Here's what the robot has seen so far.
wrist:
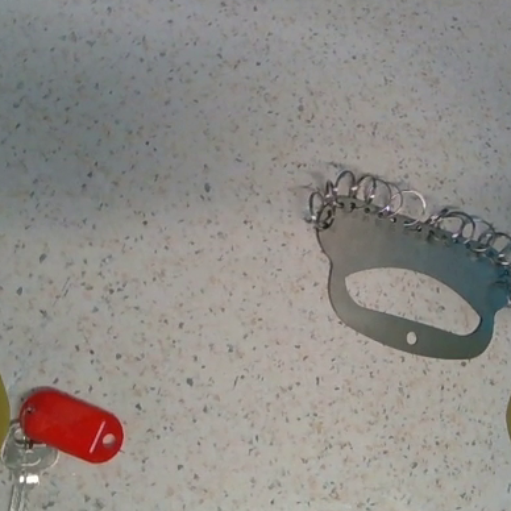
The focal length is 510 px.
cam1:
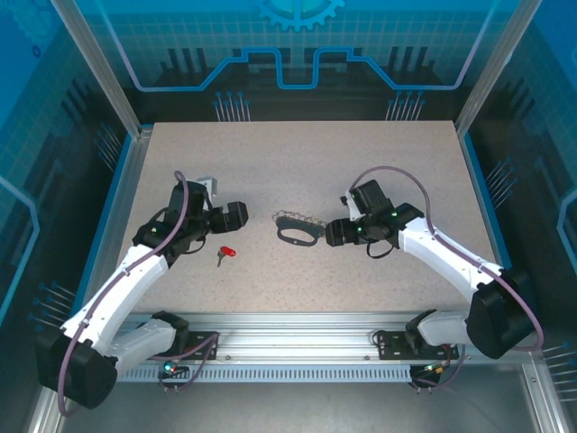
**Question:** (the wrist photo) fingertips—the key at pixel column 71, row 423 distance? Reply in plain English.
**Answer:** It measures 177 millimeters.

